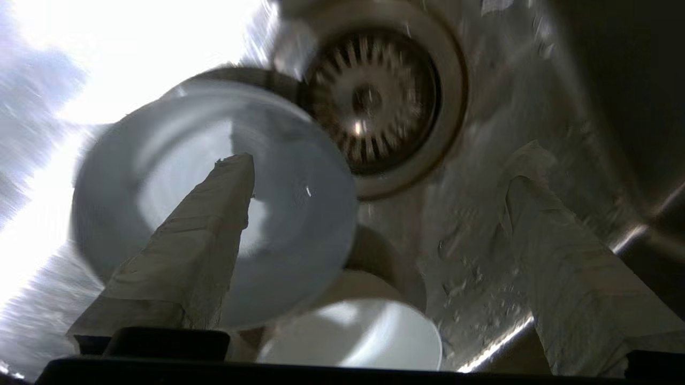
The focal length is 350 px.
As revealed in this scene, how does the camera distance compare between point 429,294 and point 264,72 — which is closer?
point 264,72

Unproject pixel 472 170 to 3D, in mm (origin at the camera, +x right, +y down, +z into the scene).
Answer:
(84, -15, 225)

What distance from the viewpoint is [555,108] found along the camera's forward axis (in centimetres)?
21.7

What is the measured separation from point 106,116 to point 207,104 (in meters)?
0.050

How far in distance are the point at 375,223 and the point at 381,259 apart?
1.13 inches

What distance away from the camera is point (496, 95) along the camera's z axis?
207 millimetres

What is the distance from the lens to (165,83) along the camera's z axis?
16.8 cm

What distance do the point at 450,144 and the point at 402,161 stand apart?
0.109 ft

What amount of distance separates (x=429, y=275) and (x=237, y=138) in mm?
163

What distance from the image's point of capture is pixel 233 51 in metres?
0.168

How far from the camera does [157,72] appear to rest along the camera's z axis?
16.7 centimetres

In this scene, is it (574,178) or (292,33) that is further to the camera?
(574,178)

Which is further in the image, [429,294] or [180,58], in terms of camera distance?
[429,294]

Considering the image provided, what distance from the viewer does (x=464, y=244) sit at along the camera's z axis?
24.7 cm

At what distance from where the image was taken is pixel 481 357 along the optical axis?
0.298 meters

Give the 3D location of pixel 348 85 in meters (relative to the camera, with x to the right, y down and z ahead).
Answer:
(0.003, -0.061, 0.194)

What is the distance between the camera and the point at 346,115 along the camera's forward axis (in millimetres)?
197
